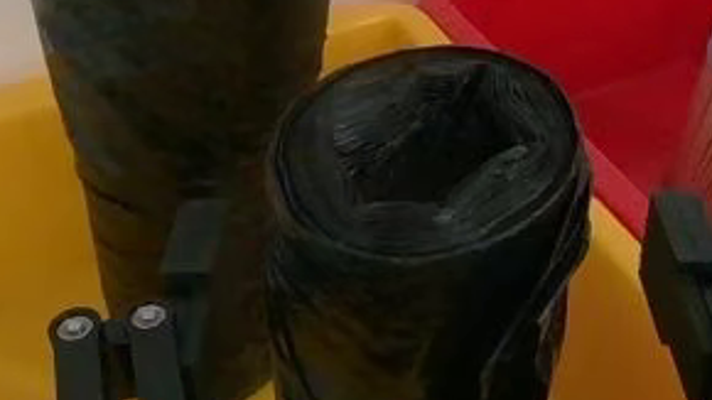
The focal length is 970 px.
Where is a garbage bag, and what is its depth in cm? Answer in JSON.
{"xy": [425, 246], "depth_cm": 11.7}
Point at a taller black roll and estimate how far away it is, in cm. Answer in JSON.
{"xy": [155, 25], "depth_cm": 18.0}
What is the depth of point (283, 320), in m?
0.149
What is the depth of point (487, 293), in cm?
12.2
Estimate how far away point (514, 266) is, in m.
0.122
